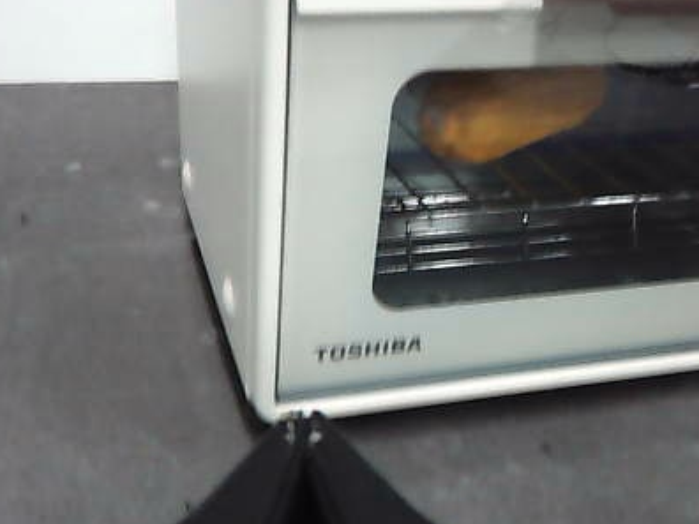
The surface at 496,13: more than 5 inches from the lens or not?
Yes
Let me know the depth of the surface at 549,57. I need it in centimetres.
24.8
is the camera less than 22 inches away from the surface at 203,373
Yes
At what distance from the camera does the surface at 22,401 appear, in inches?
12.9
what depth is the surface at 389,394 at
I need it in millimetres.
300
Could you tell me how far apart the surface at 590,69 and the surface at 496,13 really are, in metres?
0.044
